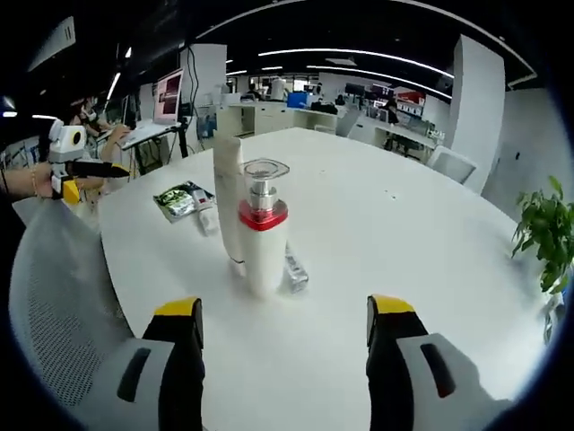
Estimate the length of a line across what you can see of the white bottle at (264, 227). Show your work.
Actual size ≈ 4.3 cm
Edges: (239, 227), (286, 228)
Size in the image = √((286 - 239)² + (228 - 227)²) = 47 px
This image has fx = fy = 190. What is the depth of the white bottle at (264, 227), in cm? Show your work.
Depth = focal length · actual size / size in the image = 190 · 4.3 / 47 = 17.4 cm
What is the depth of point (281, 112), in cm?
255.6
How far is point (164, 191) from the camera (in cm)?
44.5
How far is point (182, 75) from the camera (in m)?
0.505
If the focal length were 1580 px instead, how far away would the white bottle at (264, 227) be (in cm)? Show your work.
Depth = focal length · actual size / size in the image = 1580 · 4.3 / 47 = 144.6 cm
